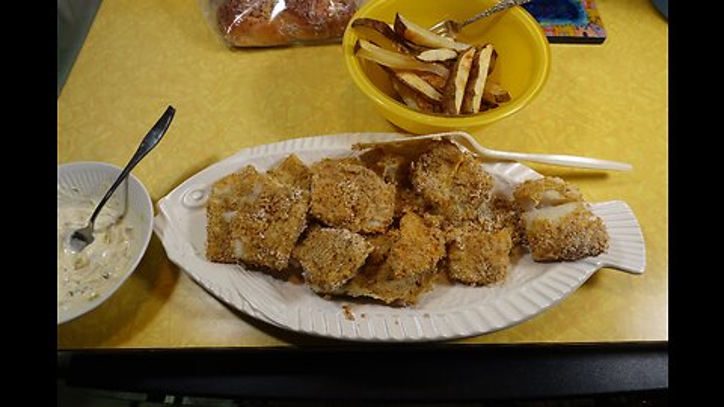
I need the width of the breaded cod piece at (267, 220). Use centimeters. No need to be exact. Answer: About 8 centimeters.
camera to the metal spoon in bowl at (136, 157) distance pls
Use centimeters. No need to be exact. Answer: About 70 centimeters.
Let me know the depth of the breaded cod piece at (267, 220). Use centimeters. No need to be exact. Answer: About 66 centimeters.
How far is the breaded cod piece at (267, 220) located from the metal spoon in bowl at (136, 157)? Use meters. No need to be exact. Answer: About 0.15 meters.
